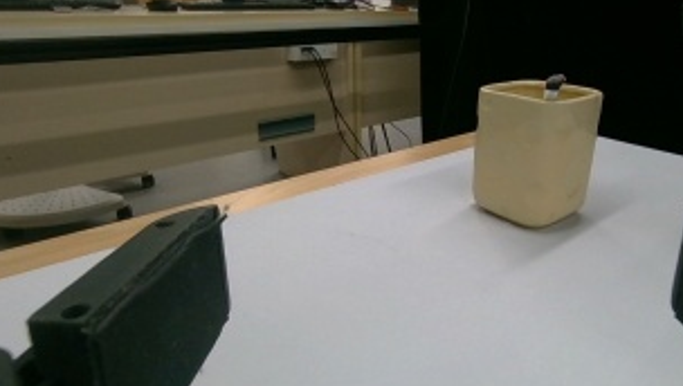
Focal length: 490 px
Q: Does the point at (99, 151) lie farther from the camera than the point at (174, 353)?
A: yes
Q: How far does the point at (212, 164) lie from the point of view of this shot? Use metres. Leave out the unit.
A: 2.4
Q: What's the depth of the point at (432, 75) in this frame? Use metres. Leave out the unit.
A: 1.5
